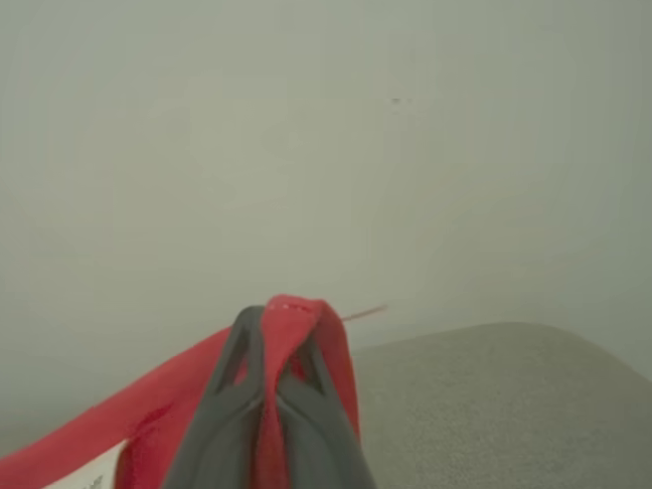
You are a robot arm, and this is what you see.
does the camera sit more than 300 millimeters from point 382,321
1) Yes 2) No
1)

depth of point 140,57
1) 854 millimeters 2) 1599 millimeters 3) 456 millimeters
3)

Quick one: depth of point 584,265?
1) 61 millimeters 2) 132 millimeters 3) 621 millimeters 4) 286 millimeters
3)

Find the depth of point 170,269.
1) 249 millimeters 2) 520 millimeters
2)

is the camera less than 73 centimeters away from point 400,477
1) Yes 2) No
1)

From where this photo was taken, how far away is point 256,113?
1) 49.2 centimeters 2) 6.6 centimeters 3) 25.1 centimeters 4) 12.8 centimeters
1)

